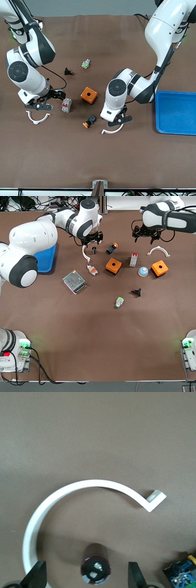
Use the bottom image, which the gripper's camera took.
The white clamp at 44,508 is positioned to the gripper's left.
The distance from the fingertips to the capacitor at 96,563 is 1.4 centimetres.
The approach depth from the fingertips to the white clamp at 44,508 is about 3.1 centimetres.
